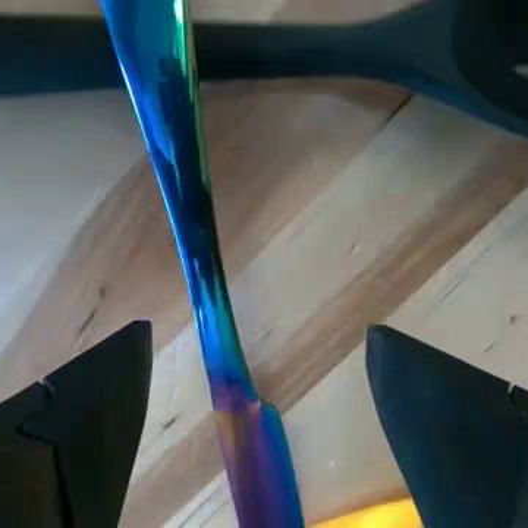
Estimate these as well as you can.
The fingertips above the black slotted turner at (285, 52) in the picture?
No.
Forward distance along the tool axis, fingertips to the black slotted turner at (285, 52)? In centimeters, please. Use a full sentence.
Only counting the approach direction, the black slotted turner at (285, 52) is forward of the fingertip plane by 2.5 centimeters.
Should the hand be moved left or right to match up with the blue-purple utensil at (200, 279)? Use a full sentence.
With the gripper as reference, the blue-purple utensil at (200, 279) sits to the left.
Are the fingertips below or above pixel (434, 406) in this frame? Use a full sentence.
In the frame, the fingertips are above pixel (434, 406).
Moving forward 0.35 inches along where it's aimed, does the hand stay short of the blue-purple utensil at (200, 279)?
yes
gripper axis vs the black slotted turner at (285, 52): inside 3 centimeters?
no
